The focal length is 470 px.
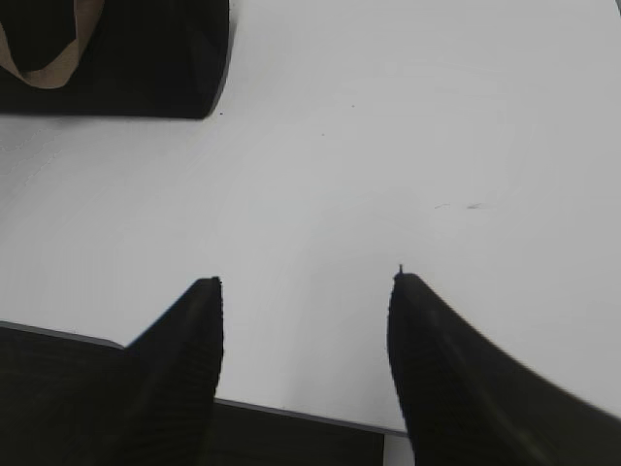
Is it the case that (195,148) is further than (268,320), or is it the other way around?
(195,148)

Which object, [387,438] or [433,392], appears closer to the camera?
[433,392]

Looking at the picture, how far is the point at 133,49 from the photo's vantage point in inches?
14.86

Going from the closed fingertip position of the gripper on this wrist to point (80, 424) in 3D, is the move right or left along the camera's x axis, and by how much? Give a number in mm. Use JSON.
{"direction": "left", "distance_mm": 29}

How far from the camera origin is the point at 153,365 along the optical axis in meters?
0.079

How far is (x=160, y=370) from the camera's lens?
7.8 cm

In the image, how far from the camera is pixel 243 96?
1.463 ft

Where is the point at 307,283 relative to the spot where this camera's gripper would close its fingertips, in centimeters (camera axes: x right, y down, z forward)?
(-0.3, 2.5, 22.5)

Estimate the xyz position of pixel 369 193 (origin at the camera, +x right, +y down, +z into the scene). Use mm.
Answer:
(46, -18, 387)

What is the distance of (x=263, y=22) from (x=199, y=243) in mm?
263

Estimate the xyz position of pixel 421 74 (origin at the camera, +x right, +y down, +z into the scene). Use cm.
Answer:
(10.5, -13.6, 46.0)

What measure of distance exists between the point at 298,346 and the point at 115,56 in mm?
267

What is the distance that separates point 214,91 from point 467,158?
230 mm

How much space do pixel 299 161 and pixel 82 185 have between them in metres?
0.179

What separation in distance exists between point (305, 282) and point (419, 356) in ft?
0.832

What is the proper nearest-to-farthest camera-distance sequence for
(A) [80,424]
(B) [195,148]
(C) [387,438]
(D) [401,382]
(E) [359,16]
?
(A) [80,424] → (D) [401,382] → (C) [387,438] → (B) [195,148] → (E) [359,16]

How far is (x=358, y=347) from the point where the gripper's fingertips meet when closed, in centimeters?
21.4

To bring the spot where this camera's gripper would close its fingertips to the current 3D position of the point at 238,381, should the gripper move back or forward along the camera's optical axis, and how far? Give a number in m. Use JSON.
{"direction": "forward", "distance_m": 0.190}

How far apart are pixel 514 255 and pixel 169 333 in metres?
0.322

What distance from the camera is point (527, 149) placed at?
1.344 feet

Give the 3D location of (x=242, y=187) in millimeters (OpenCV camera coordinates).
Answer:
(-58, -23, 391)

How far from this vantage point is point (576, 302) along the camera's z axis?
0.338 meters

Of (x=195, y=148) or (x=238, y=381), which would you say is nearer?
(x=238, y=381)

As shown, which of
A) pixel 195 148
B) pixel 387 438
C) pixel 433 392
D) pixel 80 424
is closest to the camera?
pixel 80 424

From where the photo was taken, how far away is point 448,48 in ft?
1.570

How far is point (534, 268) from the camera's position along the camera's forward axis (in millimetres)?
352

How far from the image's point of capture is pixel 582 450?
2.19 inches
